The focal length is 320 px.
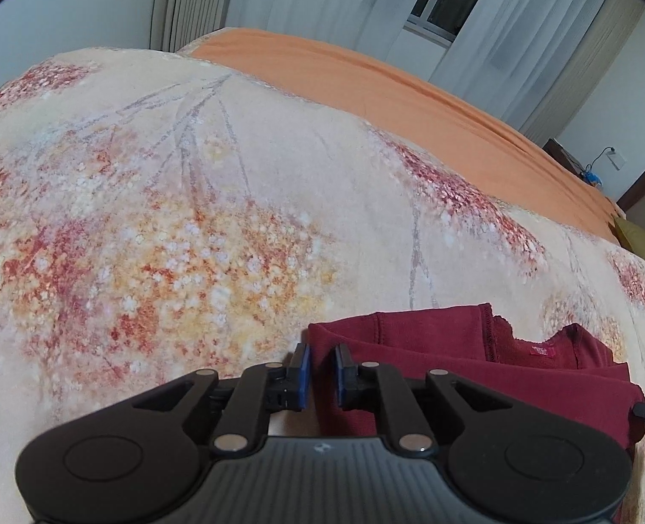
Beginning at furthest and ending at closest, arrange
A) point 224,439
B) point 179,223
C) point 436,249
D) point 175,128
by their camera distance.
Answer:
point 436,249, point 175,128, point 179,223, point 224,439

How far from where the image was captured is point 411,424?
0.211 feet

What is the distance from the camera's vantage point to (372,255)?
0.222 meters

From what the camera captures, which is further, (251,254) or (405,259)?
(405,259)

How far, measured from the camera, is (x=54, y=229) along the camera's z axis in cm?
13.4

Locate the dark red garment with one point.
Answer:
[469, 359]

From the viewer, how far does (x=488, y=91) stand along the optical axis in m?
1.836

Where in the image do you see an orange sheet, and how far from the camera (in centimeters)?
[384,87], 76.8 centimeters

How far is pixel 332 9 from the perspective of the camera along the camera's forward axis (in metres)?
1.512

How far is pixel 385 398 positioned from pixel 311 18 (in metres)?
2.183

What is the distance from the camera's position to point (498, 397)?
7.3cm

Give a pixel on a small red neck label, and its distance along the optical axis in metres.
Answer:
[538, 351], 0.235 metres

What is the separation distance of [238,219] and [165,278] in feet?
0.186

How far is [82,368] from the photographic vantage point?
11.6 centimetres

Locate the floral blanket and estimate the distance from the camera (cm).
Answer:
(193,214), 17.6 cm

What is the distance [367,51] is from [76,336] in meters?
2.195

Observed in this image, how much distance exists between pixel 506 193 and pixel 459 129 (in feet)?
0.810

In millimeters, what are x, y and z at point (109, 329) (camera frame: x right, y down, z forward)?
(-106, 32, 129)

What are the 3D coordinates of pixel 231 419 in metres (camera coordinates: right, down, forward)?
(-0.022, 0.037, 0.066)

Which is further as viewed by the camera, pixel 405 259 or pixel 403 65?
pixel 403 65

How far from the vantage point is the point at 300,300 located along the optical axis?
185 mm
